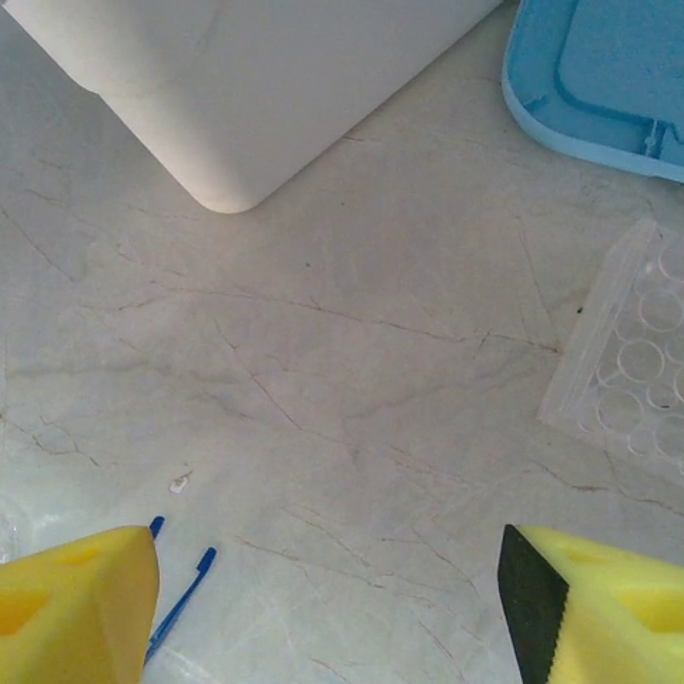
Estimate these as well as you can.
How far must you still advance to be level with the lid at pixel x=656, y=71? approximately 193 millimetres
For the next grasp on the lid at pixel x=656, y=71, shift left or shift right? right
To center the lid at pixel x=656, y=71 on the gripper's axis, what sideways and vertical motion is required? 139 millimetres to the right / 72 millimetres up
